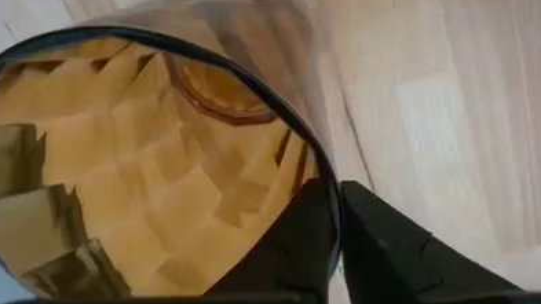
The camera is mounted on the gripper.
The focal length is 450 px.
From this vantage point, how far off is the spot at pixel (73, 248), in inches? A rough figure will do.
I'd say 5 inches.

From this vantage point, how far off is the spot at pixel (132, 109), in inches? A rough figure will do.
I'd say 6 inches.

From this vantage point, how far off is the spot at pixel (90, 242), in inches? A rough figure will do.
I'd say 5 inches.

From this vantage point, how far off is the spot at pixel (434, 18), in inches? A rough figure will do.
I'd say 7 inches.

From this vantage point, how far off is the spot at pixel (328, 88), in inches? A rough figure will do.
I'd say 8 inches.

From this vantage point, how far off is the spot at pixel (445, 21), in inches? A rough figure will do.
I'd say 7 inches.

